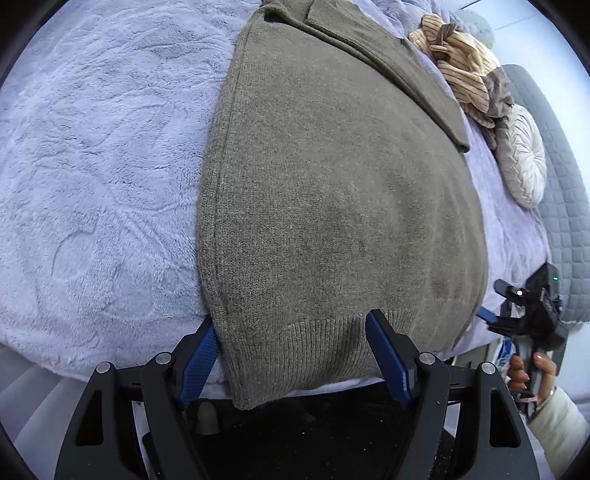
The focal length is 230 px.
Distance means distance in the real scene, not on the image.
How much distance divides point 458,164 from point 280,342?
0.368 m

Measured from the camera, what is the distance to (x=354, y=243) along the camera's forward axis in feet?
0.446

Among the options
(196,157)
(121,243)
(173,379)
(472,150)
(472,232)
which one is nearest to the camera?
(173,379)

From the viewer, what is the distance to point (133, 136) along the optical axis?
89 mm

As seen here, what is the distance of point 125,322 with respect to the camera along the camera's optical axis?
0.079 meters

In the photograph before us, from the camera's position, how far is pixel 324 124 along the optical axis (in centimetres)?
14.7

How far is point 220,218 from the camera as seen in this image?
0.339 ft

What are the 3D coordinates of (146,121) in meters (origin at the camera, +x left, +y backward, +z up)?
(0.081, -0.093, 0.071)

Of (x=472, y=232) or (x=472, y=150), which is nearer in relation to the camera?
(x=472, y=232)

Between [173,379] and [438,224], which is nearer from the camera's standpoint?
[173,379]

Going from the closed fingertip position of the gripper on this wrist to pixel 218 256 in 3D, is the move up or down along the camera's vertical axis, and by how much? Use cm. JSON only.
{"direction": "up", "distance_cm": 3.1}

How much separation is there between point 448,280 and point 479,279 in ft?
0.370

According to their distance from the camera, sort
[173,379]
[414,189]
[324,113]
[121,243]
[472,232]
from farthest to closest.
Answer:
1. [472,232]
2. [414,189]
3. [324,113]
4. [121,243]
5. [173,379]

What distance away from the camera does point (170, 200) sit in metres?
0.096

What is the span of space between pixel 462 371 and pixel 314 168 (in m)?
0.134

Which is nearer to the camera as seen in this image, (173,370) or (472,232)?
(173,370)

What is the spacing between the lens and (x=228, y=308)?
0.100 m

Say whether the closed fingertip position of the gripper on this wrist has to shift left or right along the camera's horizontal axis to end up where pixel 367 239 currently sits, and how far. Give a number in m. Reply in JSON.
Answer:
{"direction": "right", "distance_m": 0.049}

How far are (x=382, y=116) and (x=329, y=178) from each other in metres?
0.119

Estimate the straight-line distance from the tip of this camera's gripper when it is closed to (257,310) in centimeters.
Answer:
3.0

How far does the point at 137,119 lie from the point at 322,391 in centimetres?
22.5

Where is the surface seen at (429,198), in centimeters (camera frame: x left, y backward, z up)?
(-13.1, -18.6, 4.8)

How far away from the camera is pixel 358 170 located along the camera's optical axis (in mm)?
153

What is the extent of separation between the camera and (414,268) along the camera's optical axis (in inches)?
6.10

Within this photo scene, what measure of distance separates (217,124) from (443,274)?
216 millimetres

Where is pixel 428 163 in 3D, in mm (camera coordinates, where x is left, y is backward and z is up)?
(-152, -209, 95)

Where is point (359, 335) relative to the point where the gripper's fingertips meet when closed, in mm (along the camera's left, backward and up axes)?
(-43, -3, -21)
